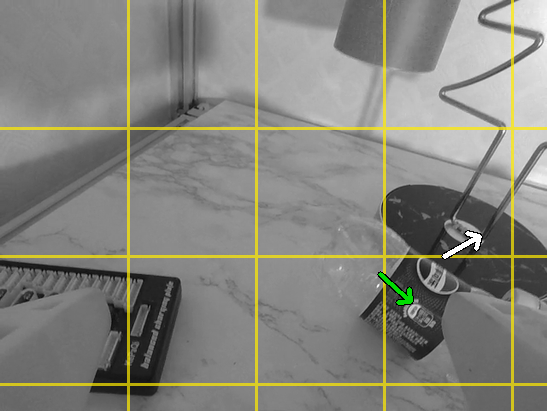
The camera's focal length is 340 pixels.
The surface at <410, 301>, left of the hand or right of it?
To center on the surface at <410, 301>, the arm must translate right.
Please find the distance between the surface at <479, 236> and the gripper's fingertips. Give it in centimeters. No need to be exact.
The surface at <479, 236> sits 27 cm from the gripper's fingertips.
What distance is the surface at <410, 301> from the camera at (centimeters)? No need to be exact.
Measured from the camera, the surface at <410, 301> is 19 cm away.
